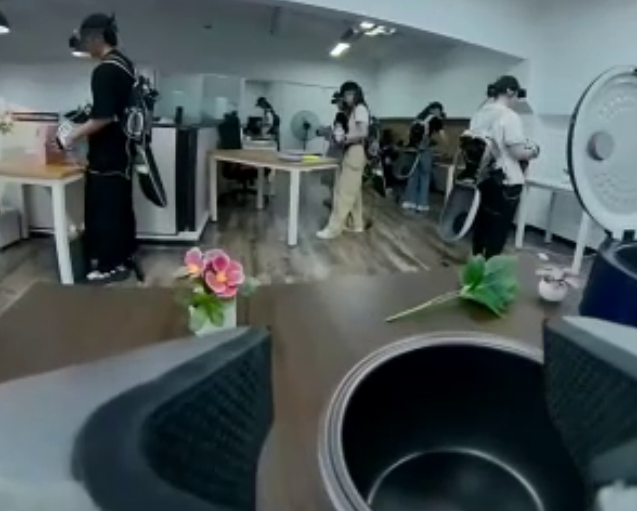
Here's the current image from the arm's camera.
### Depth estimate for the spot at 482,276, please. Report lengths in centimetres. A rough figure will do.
63 cm

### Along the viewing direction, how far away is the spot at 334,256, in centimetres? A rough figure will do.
277 cm

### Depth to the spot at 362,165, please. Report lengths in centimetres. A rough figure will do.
306 cm

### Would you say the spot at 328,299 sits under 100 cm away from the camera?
yes

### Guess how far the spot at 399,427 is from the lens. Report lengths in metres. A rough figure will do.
0.32 m

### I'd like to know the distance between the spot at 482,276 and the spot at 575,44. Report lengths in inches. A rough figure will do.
129 in

